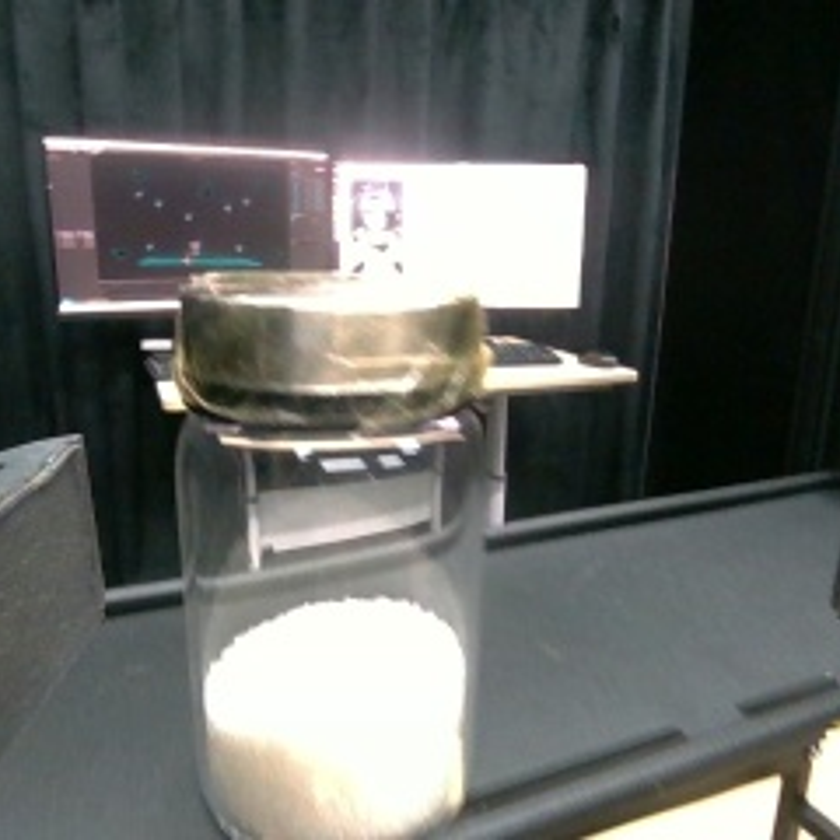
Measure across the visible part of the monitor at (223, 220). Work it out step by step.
True size ≈ 62.9 cm
Opposite edges: (54, 227), (326, 216)
Size in the image = √((326 - 54)² + (227 - 216)²) = 272 px
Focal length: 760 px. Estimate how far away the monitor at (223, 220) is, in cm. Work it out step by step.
Depth = focal length × true size / size in the image = 760 × 62.9 / 272 = 175.8 cm
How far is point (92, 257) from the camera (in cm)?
168.3
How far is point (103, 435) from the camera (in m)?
1.978
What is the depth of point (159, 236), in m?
1.738
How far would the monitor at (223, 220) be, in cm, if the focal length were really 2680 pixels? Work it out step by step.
Depth = focal length × true size / size in the image = 2680 × 62.9 / 272 = 619.8 cm
